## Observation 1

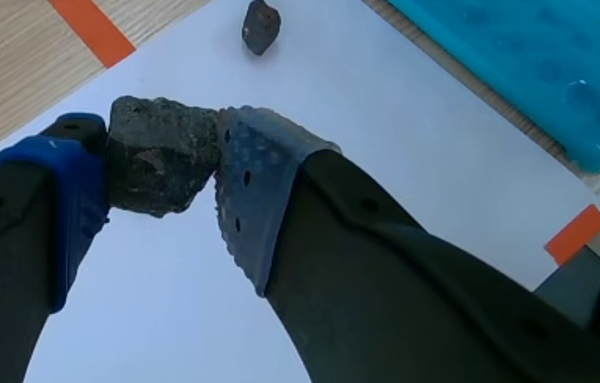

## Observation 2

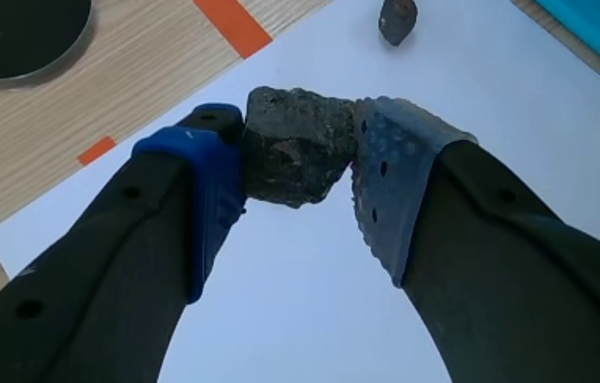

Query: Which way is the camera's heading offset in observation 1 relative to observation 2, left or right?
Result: right
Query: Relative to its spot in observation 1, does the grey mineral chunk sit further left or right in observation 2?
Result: right
